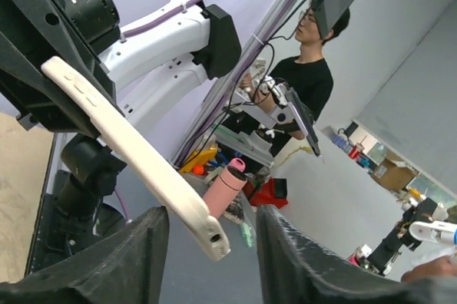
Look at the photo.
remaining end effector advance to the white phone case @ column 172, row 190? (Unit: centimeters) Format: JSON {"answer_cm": 0.7}
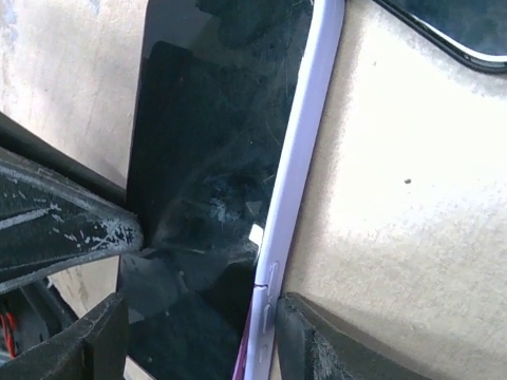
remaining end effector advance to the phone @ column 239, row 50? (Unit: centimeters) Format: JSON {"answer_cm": 5.1}
